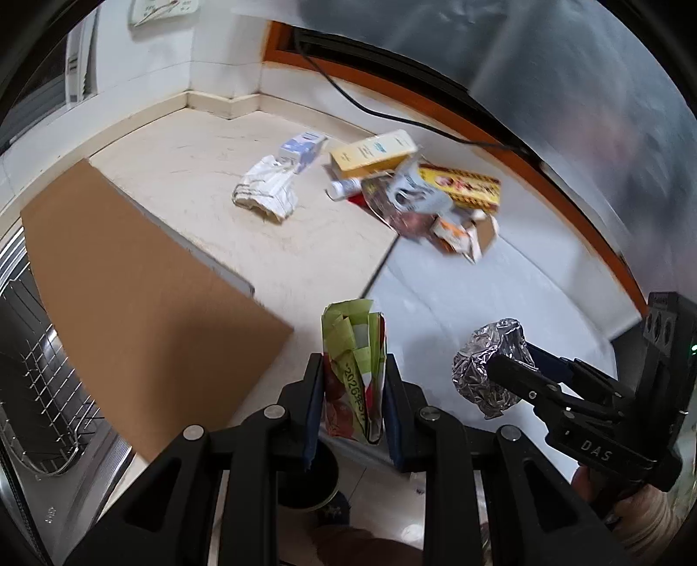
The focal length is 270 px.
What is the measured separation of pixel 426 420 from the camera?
0.072m

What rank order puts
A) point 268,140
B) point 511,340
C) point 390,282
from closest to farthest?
point 511,340, point 390,282, point 268,140

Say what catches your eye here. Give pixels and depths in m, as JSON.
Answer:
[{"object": "green wrapper", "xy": [355, 370], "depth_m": 0.102}]

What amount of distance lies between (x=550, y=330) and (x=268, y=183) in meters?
0.453

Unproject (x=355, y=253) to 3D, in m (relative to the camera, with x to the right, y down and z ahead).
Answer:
(0.010, -0.043, 0.295)

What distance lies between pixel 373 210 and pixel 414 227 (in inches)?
2.25

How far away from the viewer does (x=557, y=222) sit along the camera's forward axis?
355 mm

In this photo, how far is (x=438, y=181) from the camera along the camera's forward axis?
0.388m

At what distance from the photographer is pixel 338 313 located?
0.372ft

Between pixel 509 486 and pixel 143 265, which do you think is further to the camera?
pixel 143 265

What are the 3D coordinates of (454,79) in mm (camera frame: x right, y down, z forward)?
(150, -297, 265)

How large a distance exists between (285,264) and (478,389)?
203 millimetres

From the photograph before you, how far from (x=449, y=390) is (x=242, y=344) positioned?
192 mm

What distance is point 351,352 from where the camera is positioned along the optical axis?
104mm

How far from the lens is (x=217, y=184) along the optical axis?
29.5cm

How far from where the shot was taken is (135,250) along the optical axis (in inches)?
7.96

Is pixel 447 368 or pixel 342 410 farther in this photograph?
pixel 447 368

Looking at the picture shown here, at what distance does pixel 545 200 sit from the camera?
34.5cm
